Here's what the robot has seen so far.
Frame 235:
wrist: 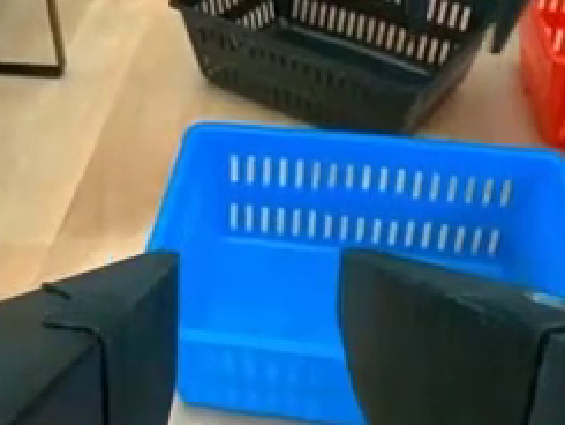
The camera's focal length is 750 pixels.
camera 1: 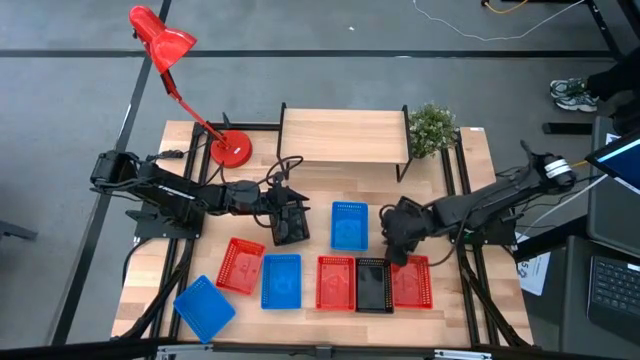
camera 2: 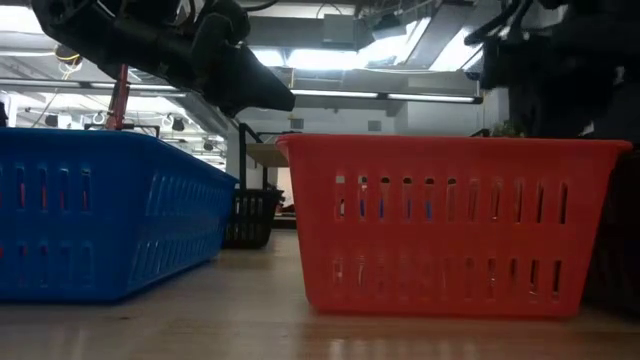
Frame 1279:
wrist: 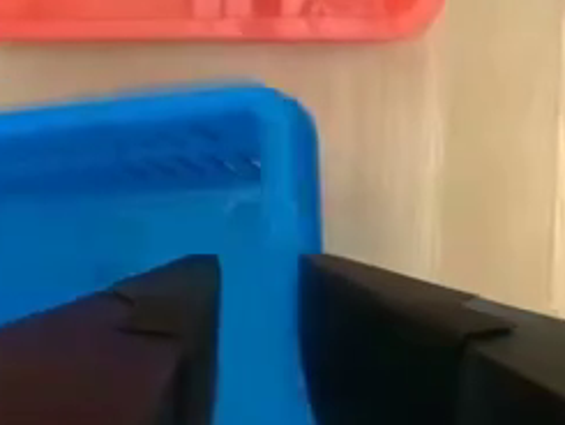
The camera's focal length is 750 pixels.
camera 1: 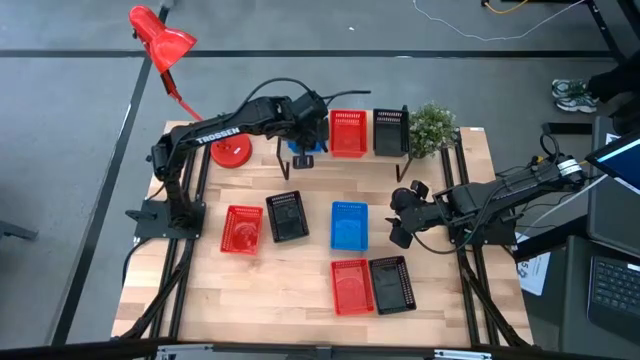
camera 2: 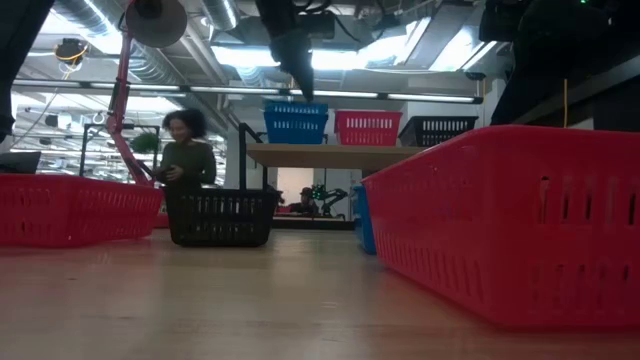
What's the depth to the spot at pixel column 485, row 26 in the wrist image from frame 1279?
Depth: 32.6 cm.

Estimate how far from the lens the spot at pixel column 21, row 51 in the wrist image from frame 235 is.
48.2 cm.

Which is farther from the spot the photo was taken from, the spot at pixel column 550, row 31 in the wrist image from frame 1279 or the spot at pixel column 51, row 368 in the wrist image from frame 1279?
Probably the spot at pixel column 550, row 31 in the wrist image from frame 1279.

